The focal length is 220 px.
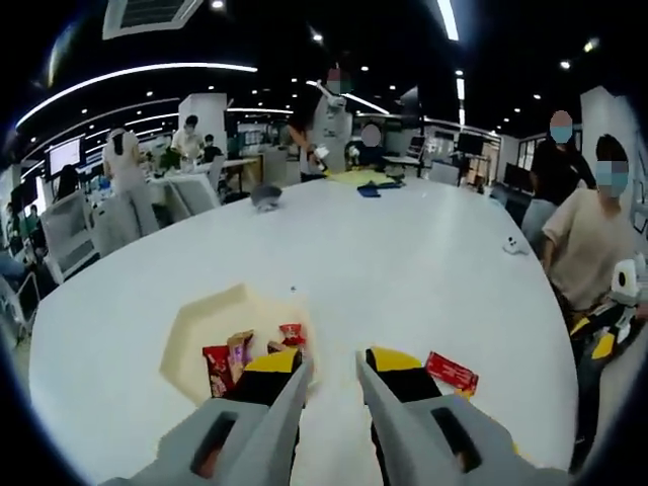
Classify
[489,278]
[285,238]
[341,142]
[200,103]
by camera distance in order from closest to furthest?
1. [489,278]
2. [285,238]
3. [341,142]
4. [200,103]

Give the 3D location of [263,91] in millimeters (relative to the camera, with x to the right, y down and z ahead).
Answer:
(-1694, -4095, 4262)

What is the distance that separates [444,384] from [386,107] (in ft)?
19.27

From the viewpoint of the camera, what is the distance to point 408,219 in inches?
27.70

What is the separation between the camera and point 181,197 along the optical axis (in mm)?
947

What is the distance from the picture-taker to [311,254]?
1.558ft

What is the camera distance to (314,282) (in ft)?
1.27

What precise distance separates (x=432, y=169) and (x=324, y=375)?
5269mm

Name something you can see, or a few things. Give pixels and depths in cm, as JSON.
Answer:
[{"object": "red bar", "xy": [452, 373], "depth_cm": 20.2}, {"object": "pale hexagonal tray", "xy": [192, 334], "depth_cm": 24.1}, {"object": "white table", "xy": [405, 263], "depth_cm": 45.0}]

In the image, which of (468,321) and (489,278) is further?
(489,278)

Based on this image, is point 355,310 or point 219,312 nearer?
point 219,312

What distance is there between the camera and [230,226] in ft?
1.99

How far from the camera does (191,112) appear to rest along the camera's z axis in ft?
11.60

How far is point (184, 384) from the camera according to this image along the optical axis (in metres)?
0.17

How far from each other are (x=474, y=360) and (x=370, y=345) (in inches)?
6.33

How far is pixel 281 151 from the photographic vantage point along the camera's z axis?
15.409ft

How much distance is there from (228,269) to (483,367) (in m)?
0.49

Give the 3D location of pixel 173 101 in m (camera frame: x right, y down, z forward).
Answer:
(-4.172, -3.970, 3.540)
